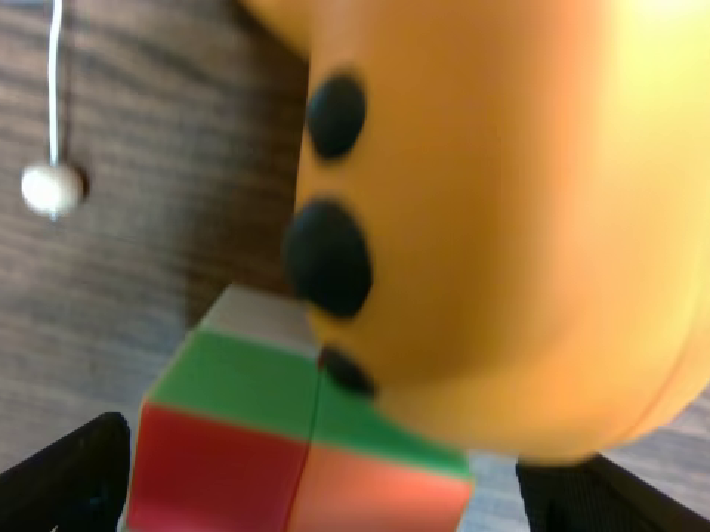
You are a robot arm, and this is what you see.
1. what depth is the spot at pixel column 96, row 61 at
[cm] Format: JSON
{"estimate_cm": 9.9}
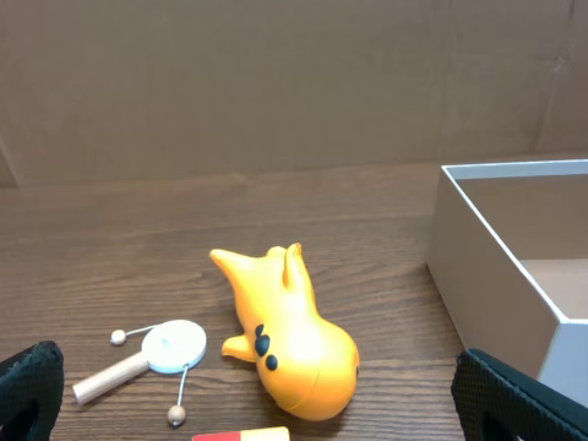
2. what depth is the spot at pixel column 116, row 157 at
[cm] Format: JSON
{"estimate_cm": 58.6}
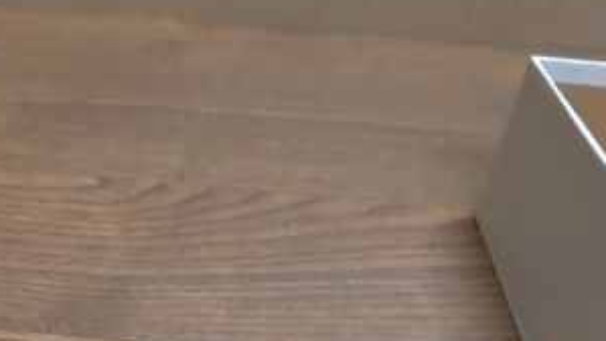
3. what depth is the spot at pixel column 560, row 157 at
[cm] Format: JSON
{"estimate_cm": 30.9}
